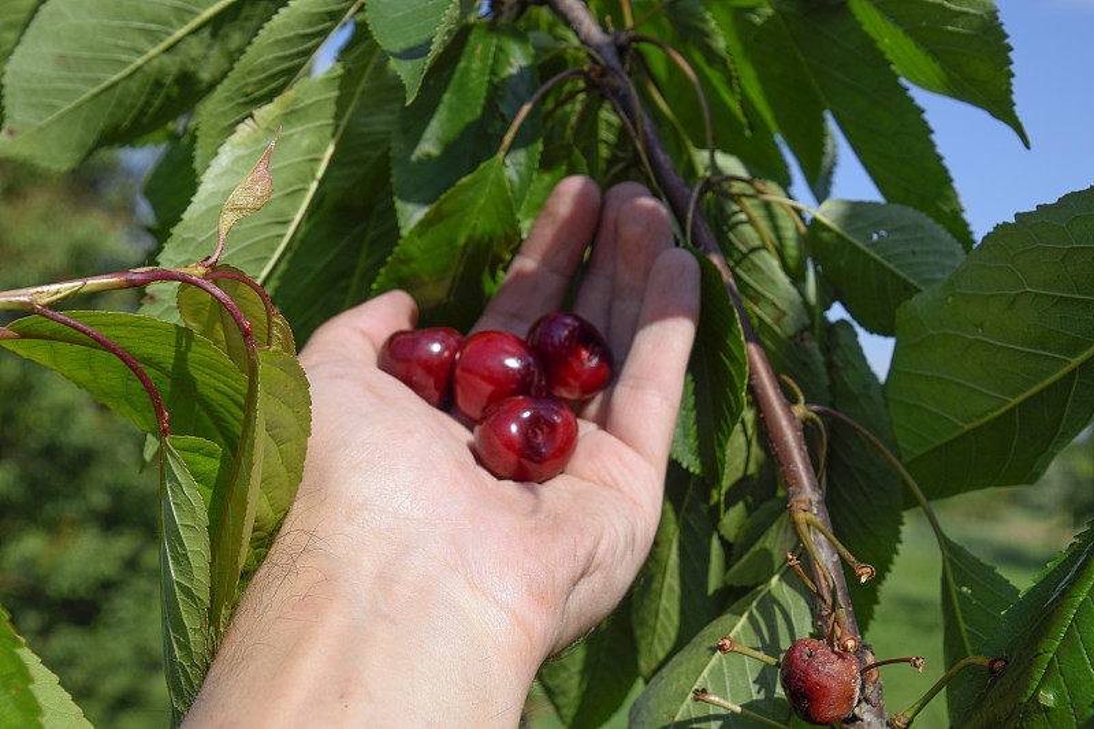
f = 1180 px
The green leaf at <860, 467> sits 30.9 cm from the camera.
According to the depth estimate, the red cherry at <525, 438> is 30.9 cm from the camera.
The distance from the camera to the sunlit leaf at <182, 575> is 23.1 cm.
